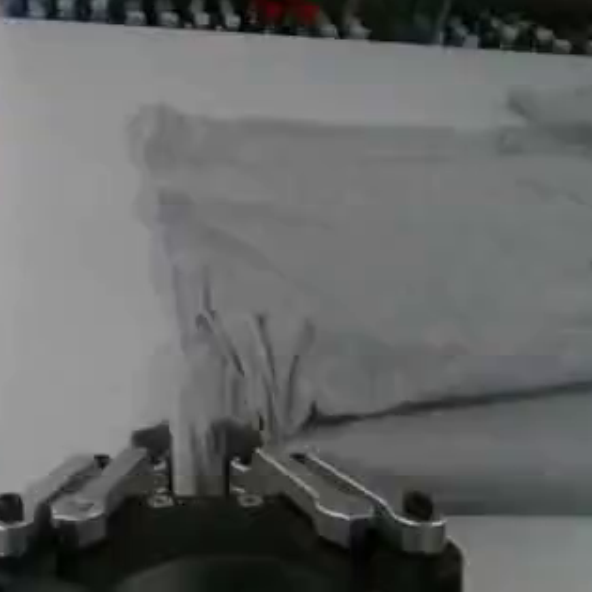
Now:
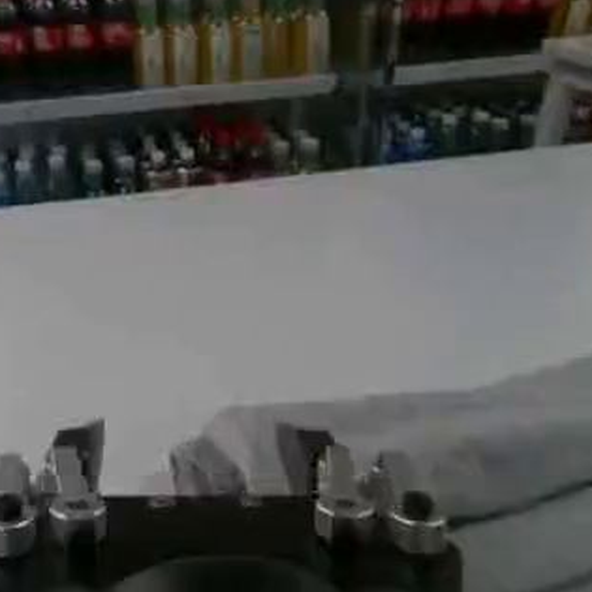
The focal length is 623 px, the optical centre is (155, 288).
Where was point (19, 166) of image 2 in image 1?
[62, 4]
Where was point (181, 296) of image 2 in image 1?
[182, 119]
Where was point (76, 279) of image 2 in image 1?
[90, 91]
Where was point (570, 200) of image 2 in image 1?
[578, 106]
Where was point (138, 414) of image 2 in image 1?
[119, 199]
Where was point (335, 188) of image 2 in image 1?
[356, 58]
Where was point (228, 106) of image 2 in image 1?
out of view
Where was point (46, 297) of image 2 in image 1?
[59, 101]
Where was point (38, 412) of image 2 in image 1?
[34, 184]
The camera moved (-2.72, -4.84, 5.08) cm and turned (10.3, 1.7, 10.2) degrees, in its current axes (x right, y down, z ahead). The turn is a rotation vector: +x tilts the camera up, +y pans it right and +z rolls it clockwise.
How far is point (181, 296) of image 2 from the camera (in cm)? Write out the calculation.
Same point in image 1: (182, 119)
Lens distortion: small
Corrected for the turn = (182, 119) rotated by (-10.3, -1.7, -10.2) degrees = (143, 234)
Parallax in y = 234 - 296 = -62 px
Pixels from centre = 234 - 288 = -54 px
Depth = (focal length × move down - pixels from centre × move ahead) / parallax = (623 × (-4.84) - (-54) × 5.08) / (-62) = (-3015.32 - (-274.32)) / (-62) = -2741 / (-62) = 44.2 cm
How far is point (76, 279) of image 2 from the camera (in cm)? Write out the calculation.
Same point in image 1: (90, 91)
Lens distortion: small
Corrected for the turn = (90, 91) rotated by (-10.3, -1.7, -10.2) degrees = (51, 223)
Parallax in y = 223 - 279 = -56 px
Pixels from centre = 223 - 288 = -65 px
Depth = (focal length × move down - pixels from centre × move ahead) / parallax = (623 × (-4.84) - (-65) × 5.08) / (-56) = (-3015.32 - (-330.2)) / (-56) = -2685.12 / (-56) = 47.9 cm
